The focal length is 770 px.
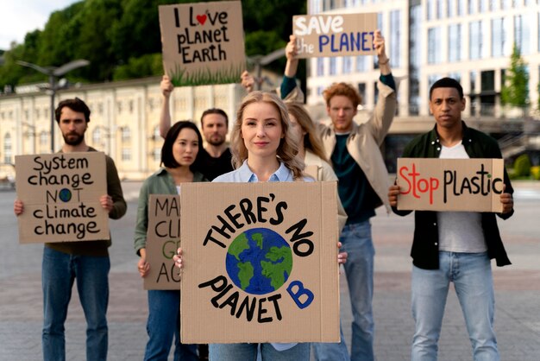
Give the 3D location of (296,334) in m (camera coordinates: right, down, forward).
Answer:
(0.11, 0.66, 3.32)

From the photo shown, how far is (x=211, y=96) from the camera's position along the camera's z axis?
63375 millimetres

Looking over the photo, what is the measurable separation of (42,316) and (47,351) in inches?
128

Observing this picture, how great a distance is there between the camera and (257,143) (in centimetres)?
357

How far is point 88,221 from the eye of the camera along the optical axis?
5379 mm

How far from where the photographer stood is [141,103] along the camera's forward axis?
68625mm

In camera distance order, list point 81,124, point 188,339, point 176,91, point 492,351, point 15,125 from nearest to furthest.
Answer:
point 188,339 → point 492,351 → point 81,124 → point 176,91 → point 15,125

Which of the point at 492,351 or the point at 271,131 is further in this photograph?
the point at 492,351

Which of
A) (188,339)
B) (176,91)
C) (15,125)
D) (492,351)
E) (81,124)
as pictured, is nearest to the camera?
(188,339)

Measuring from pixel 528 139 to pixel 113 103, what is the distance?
36821mm

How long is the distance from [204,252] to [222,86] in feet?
190

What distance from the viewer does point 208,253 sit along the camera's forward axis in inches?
131

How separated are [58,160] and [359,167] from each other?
2175mm

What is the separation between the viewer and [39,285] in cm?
1052

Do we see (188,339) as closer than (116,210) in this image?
Yes

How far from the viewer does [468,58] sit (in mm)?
78562

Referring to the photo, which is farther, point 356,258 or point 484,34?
point 484,34

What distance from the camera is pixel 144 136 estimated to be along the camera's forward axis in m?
68.8

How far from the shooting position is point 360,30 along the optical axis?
21.7 feet

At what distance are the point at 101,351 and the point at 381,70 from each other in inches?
114

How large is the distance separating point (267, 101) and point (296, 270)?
83 centimetres

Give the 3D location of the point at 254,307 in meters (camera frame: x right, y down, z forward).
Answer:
(-0.07, 0.54, 3.30)

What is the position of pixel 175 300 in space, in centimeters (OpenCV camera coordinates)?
(-63, 79, 512)
